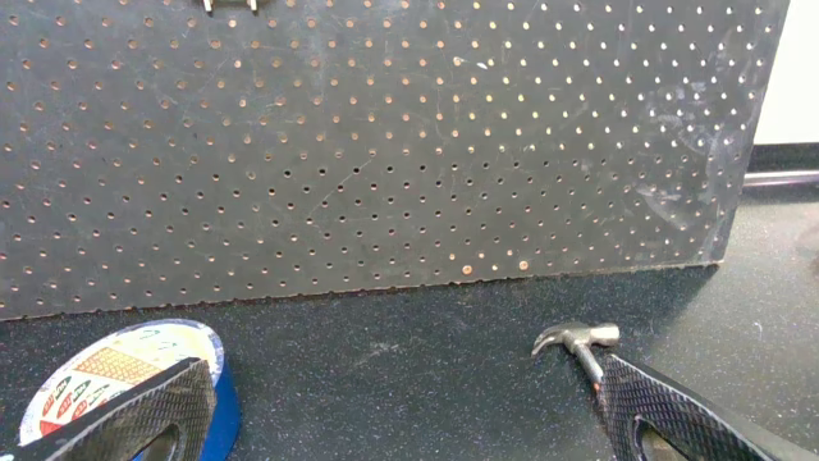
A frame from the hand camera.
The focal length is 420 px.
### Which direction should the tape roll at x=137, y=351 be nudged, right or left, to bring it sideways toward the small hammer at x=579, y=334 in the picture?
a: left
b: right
b

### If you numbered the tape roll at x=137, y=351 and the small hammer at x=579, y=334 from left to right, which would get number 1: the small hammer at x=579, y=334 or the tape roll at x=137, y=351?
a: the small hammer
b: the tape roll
b

